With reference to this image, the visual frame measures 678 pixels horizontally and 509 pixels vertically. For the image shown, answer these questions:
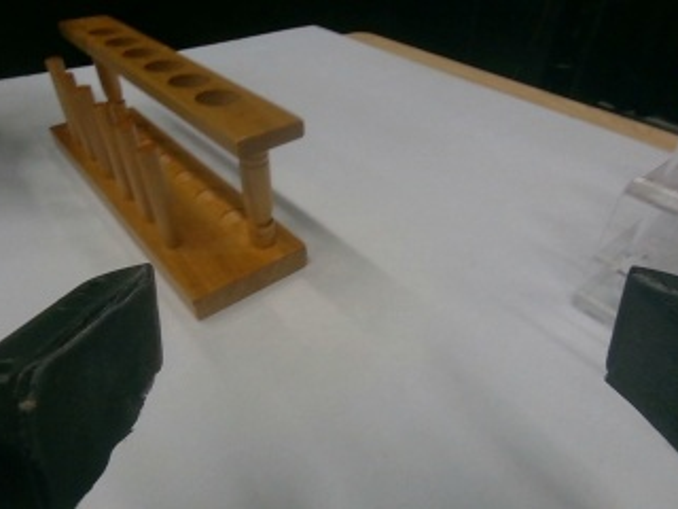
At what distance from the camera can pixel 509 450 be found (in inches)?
7.03

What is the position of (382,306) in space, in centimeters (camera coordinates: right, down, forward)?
(2.2, 2.7, 23.7)

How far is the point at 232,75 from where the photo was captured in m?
0.496

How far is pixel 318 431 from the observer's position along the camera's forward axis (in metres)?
0.183

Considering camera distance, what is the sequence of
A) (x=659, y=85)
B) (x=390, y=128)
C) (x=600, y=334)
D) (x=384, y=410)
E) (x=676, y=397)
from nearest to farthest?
(x=676, y=397)
(x=384, y=410)
(x=600, y=334)
(x=390, y=128)
(x=659, y=85)

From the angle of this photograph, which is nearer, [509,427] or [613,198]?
[509,427]

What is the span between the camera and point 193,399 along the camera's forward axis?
0.630 feet

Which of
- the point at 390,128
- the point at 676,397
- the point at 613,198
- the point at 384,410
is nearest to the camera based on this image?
the point at 676,397

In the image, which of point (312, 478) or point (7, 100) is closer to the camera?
point (312, 478)

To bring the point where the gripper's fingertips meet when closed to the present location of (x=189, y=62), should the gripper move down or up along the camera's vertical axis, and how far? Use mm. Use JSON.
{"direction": "up", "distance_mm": 116}

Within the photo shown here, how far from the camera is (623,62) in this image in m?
1.968

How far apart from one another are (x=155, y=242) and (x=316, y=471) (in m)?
0.148

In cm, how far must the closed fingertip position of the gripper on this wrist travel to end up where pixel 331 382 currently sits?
10.1

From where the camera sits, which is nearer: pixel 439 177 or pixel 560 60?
pixel 439 177

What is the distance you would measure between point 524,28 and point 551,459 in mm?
1559

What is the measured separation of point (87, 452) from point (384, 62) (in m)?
0.553

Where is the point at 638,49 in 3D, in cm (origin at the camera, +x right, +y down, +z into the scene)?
(124.9, -85.3, 191.2)

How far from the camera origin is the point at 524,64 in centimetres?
148.1

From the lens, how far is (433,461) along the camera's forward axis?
0.572 feet

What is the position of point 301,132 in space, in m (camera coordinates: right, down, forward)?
(-0.017, -0.055, 0.208)

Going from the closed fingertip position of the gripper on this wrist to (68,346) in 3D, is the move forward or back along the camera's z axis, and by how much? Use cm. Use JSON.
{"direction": "back", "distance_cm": 5.7}

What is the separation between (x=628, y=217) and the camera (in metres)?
0.206

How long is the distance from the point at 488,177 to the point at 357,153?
10.2 centimetres

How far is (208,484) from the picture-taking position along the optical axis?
16.5 cm

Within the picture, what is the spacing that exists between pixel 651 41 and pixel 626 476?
7.444ft

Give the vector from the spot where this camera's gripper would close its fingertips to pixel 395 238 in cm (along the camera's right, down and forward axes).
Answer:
(2.6, -1.6, 16.9)
